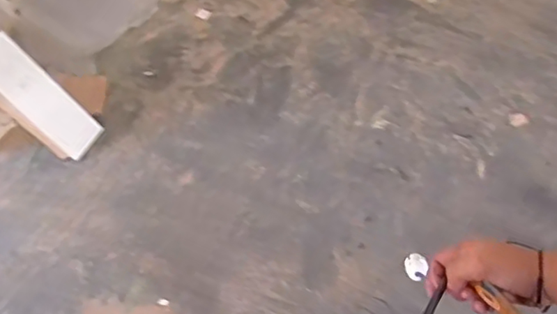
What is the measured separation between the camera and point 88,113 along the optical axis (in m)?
1.691

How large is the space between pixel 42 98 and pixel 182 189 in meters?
0.497

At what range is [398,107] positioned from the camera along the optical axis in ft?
5.703

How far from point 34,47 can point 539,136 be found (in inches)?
61.81

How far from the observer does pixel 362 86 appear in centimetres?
178.2

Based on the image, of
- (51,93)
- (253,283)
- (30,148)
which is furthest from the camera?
(30,148)

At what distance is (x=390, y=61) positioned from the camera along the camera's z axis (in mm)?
1847

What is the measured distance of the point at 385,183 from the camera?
1618 millimetres

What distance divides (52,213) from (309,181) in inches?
29.86

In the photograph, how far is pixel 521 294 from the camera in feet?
1.770

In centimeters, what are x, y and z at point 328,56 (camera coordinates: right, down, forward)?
(17.2, -34.3, 185.2)

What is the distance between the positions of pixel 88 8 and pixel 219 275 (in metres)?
1.018

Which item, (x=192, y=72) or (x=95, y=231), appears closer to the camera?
(x=95, y=231)

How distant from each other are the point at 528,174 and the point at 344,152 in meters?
0.537

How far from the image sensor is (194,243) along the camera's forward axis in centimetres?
146.8

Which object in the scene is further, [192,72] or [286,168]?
[192,72]

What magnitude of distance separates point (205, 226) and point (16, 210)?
580mm

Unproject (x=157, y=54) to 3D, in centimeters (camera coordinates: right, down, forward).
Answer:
(-42.1, -35.8, 187.2)

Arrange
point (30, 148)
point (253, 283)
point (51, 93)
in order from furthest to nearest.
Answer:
point (30, 148) → point (51, 93) → point (253, 283)

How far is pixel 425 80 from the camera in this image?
1787mm

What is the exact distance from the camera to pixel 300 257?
1512 mm

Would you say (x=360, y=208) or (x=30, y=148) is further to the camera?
(x=30, y=148)

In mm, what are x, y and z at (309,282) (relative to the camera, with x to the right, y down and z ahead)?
(81, 331, 1442)
